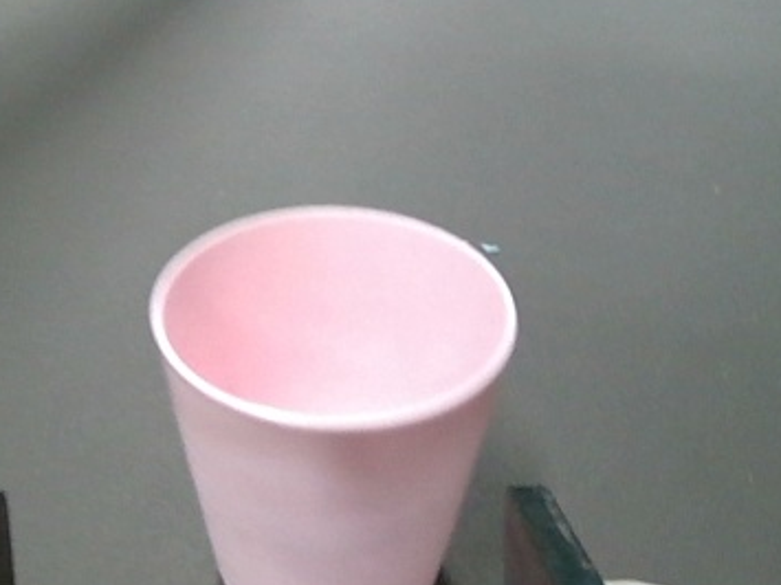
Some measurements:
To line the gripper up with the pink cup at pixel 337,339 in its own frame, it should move 1.6cm right and 2.7cm up.
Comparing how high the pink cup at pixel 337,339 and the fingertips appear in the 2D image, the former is higher.
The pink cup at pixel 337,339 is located 7.1cm from the end effector's fingertips.
